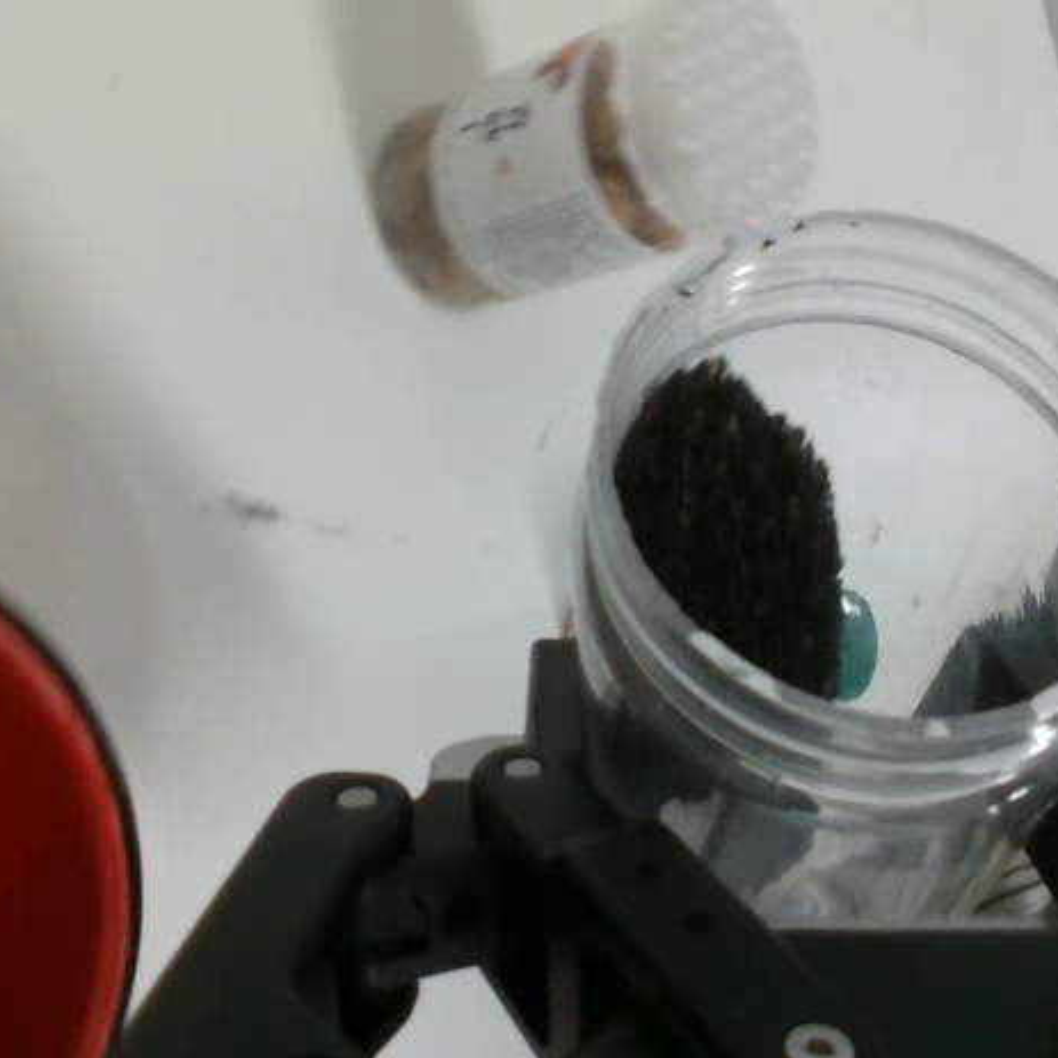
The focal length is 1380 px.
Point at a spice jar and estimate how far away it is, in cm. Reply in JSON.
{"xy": [656, 135], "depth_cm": 34.7}
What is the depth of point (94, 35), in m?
0.362
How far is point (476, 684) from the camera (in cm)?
44.2
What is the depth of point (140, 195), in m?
0.369
